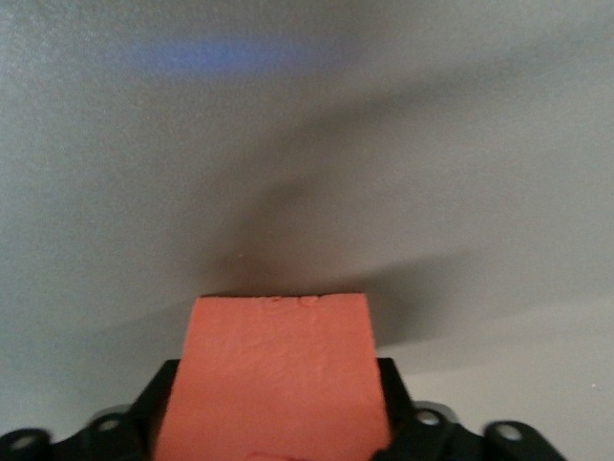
| deeper object, the orange block at pixel 278,374 vs pixel 40,299 | Pixel 40,299. |
| pixel 510,86-pixel 401,360 closer to camera | Pixel 510,86. |
| estimated 3D distance, pixel 332,91 to the orange block at pixel 278,374 | 8.1 cm. |
| pixel 206,114 to pixel 510,86 straight line | 7.8 cm. |
| pixel 401,360 distance from pixel 305,372 | 7.0 cm. |
| pixel 305,372 distance to camera | 12.2 cm. |
| camera-to-pixel 332,91 distance | 10.2 cm. |
